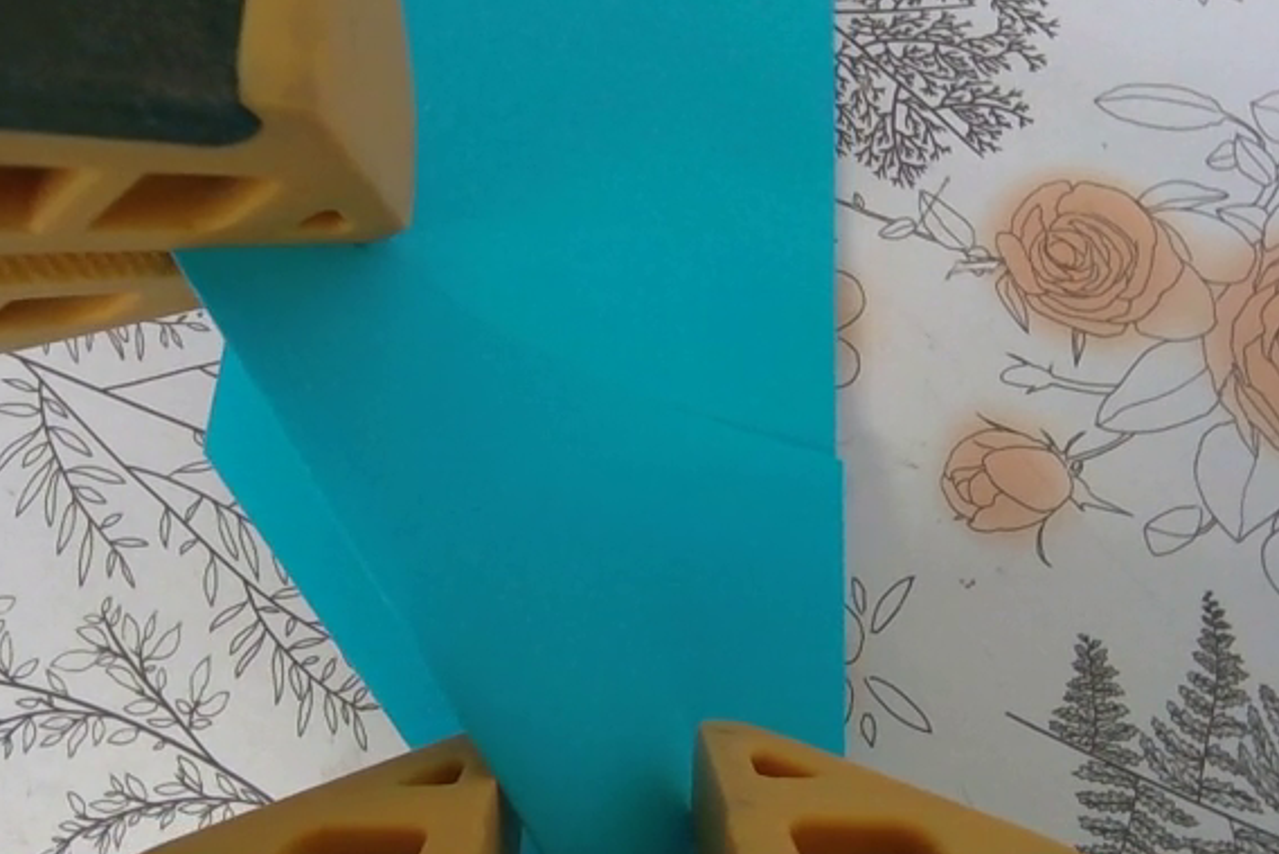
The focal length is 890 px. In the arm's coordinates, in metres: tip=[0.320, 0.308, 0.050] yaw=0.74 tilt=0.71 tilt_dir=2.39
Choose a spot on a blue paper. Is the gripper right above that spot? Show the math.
Blue paper: pixel (550, 399)
Going straight down, the gripper lands at: (606, 772)
Error right in the image ≈ -0.005 m
Error up in the image ≈ 0.040 m
Image right, in the arm's axes = (cos(yaw), sin(yaw)) = (cos(0.74), sin(0.74)) = (0.738, 0.674)
Image up, in the arm's axes = (-sin(yaw), cos(yaw)) = (-0.674, 0.738)
Move = error right × image right + error up × image up = -0.005 × (0.738, 0.674) + 0.040 × (-0.674, 0.738) = (-0.031, 0.026) m
Goal = tip + move = (0.320, 0.308) + (-0.031, 0.026) = (0.289, 0.334) m
Length of the move = √((-0.031)² + 0.026²) = 0.040 m
Lined up (within 0.02 m)? 0.040 ≥ 0.02, so no
